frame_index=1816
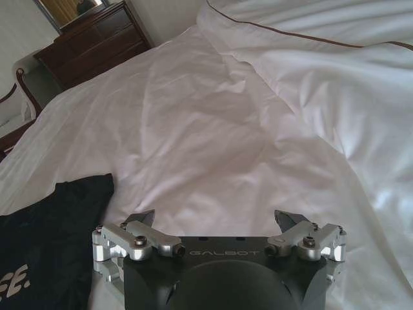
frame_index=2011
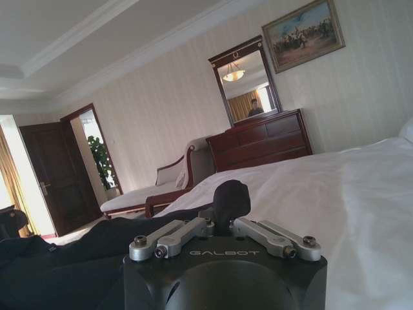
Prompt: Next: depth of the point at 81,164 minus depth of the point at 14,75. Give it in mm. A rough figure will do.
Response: 1470 mm.

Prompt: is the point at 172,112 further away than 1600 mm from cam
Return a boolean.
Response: True

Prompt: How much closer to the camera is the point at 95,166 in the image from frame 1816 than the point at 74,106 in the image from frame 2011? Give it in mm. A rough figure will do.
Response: 4057 mm.

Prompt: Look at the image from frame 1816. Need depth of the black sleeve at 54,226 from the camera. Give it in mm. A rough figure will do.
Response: 514 mm.

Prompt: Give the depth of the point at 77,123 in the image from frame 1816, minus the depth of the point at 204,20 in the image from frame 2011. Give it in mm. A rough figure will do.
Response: -2455 mm.

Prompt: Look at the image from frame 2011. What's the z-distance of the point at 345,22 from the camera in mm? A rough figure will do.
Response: 2784 mm.

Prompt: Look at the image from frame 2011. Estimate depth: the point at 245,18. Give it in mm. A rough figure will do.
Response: 3196 mm.

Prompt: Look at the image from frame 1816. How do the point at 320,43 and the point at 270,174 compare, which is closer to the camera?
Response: The point at 270,174.

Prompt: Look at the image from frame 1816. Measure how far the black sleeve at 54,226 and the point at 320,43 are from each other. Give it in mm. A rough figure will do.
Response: 610 mm.

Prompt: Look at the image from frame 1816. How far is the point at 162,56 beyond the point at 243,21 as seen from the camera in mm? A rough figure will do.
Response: 473 mm.

